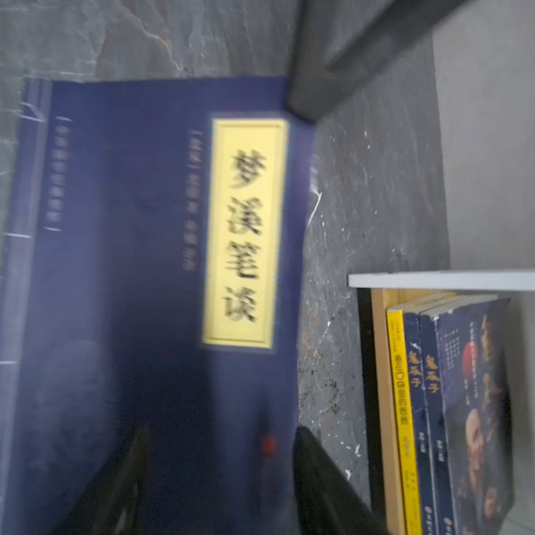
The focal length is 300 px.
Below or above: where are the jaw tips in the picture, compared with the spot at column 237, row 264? below
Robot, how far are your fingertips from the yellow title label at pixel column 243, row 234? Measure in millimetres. 64 millimetres
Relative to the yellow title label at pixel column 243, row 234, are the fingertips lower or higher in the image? lower
